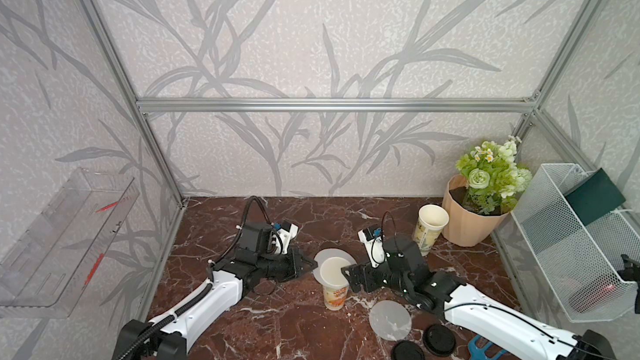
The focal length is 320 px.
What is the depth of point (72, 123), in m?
0.745
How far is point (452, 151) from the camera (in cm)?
112.5
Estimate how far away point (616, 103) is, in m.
0.733
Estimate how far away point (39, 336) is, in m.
0.661
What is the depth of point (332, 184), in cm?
123.6
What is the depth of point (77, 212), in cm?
76.0
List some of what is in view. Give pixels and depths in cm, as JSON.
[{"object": "black plastic cup lid", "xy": [408, 359], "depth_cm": 83.5}, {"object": "green white artificial flowers", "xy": [495, 178], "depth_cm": 87.9}, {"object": "pink flower pot", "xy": [462, 225], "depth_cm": 99.3}, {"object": "dark green card", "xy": [594, 197], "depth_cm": 73.5}, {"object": "white wire mesh basket", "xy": [591, 254], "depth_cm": 64.5}, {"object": "blue garden fork wooden handle", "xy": [478, 356], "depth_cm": 84.9}]
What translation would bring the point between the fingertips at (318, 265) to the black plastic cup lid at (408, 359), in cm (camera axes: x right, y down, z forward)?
23.5, 24.5, 0.9
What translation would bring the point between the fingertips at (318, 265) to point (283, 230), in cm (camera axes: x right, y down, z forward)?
-8.5, -9.0, -3.7
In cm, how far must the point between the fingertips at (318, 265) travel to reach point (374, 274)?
16.8
